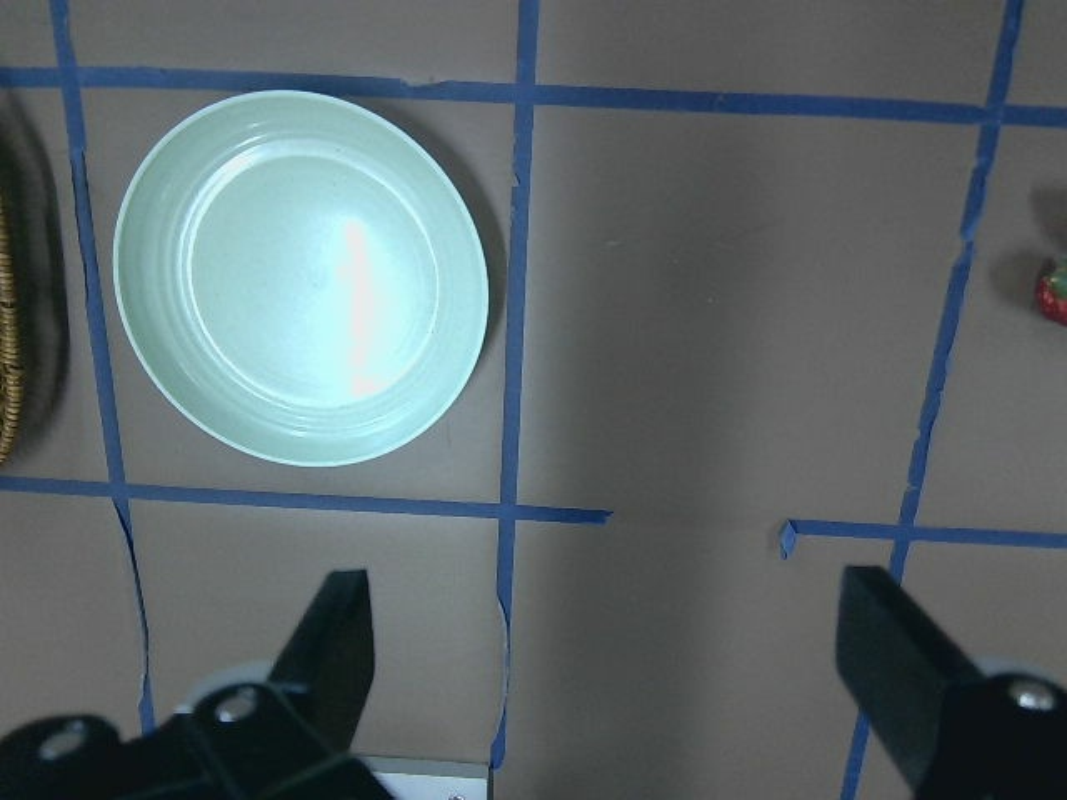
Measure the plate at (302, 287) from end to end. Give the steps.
Actual span: about 19.7 cm
Edges: (300, 92), (300, 464)
Span in the image = 464 - 92 = 372 px
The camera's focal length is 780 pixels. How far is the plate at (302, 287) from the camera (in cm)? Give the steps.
Depth = focal length * actual span / span in the image = 780 * 19.7 / 372 = 41.3 cm
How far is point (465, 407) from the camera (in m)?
0.450
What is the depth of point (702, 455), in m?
0.454
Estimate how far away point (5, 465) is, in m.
0.471
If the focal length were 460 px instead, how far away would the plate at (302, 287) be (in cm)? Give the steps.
Depth = focal length * actual span / span in the image = 460 * 19.7 / 372 = 24.4 cm
